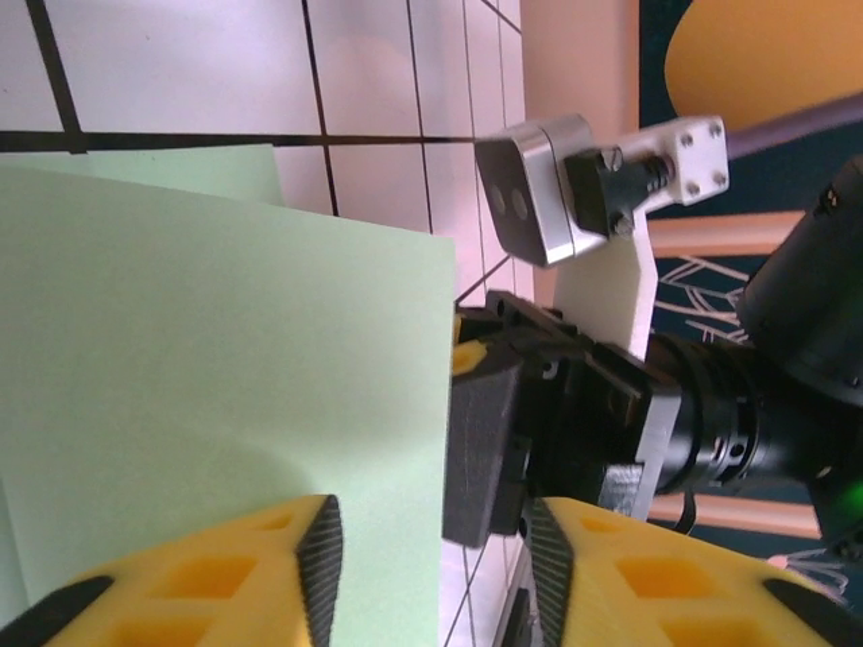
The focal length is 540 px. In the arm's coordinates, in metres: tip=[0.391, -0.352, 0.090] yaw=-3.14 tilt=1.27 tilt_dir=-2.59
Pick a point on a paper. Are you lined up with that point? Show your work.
Paper: pixel (229, 171)
Going straight down, the gripper lands at: (118, 483)
Error right in the image ≈ 0.030 m
Error up in the image ≈ 0.083 m
Image right, in the arm's axes = (cos(yaw), sin(yaw)) = (cos(-3.14), sin(-3.14)) = (-1.000, -0.002)
Image up, in the arm's axes = (-sin(yaw), cos(yaw)) = (0.002, -1.000)
Move = error right × image right + error up × image up = 0.030 × (-1.000, -0.002) + 0.083 × (0.002, -1.000) = (-0.030, -0.083) m
New position = tip + move = (0.391, -0.352) + (-0.030, -0.083) = (0.361, -0.435) m
Distance to move = √((-0.030)² + (-0.083)²) = 0.088 m
Lined up (within 0.02 m)? 0.088 ≥ 0.02, so no
